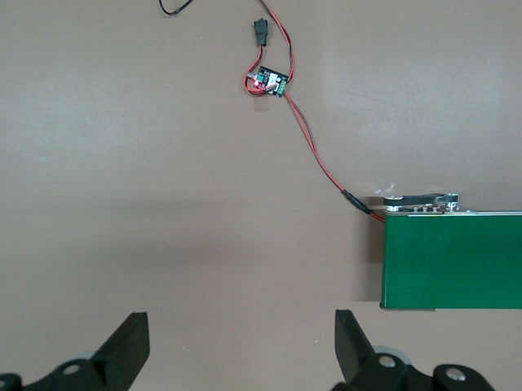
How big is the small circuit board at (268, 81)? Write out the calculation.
Real span ≈ 5.1 cm
Opposite edges: (255, 76), (285, 87)
Apparent span = √((285 - 255)² + (87 - 76)²) = 32 px
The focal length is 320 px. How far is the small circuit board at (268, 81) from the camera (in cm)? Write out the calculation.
Distance from the camera = focal length × real span / apparent span = 320 × 5.1 / 32 = 51.0 cm
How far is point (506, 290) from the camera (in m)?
0.474
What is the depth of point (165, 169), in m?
0.546
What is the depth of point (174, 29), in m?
0.511
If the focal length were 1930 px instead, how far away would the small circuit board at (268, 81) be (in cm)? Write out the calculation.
Distance from the camera = focal length × real span / apparent span = 1930 × 5.1 / 32 = 307.6 cm
